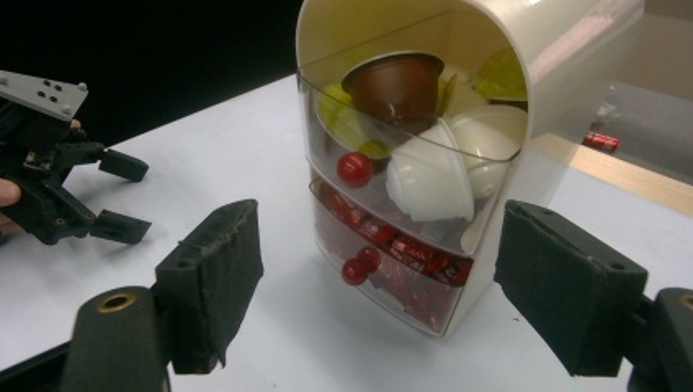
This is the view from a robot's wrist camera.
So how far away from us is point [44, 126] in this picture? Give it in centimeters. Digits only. 25.4
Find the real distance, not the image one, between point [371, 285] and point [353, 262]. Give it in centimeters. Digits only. 3.1
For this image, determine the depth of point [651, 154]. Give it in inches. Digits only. 61.0
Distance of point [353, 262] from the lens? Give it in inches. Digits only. 8.8
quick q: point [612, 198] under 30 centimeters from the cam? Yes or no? no
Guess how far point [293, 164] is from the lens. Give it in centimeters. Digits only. 39.8
